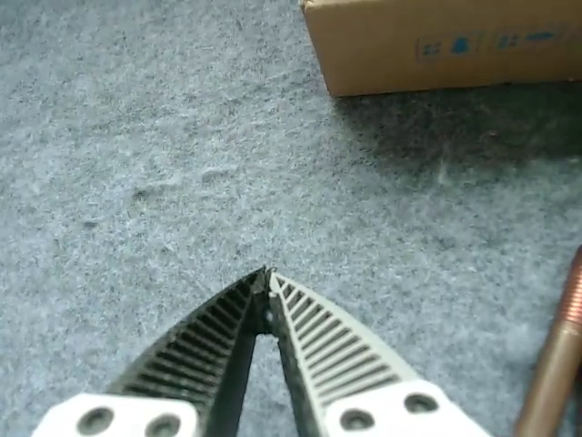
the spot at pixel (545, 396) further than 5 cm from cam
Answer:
Yes
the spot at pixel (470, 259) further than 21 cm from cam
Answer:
No
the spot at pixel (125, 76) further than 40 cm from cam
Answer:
No
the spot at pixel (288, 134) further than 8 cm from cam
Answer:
Yes
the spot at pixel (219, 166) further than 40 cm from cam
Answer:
No
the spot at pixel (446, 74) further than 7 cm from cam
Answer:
Yes
